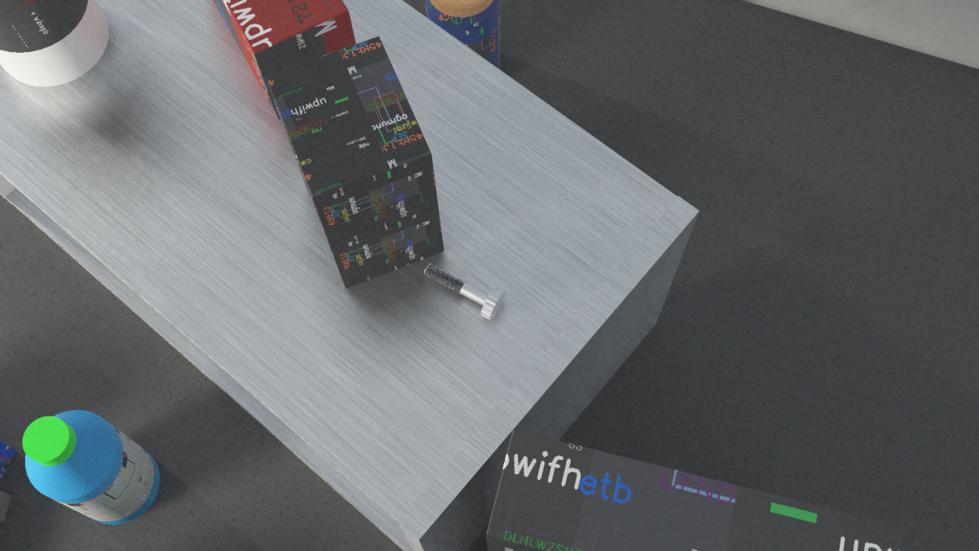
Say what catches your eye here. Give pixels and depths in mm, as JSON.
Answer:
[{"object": "bottle", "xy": [90, 467], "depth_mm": 727}, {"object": "bolt", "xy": [469, 291], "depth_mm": 654}]

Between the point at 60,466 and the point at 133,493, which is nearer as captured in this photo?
the point at 60,466

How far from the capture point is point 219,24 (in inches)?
29.31

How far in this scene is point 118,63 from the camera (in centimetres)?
73.4

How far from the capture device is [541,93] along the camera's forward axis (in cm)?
96.4

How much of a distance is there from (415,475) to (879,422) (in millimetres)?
412

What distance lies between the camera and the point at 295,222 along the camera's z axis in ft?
2.255

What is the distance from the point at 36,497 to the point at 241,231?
12.31 inches

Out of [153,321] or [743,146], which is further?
[743,146]

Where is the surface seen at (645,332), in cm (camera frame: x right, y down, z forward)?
(12.4, 4.5, 86.3)

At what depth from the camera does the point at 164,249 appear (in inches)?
26.82

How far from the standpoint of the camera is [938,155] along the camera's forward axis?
36.84 inches

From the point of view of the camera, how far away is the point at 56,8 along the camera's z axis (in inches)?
26.51

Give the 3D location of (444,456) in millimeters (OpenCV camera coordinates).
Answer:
(-26, 105, 630)

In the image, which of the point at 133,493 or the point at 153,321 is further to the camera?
the point at 153,321

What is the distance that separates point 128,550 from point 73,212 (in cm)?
27.7

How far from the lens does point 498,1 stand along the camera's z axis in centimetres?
86.7

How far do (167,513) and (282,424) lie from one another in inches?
4.30
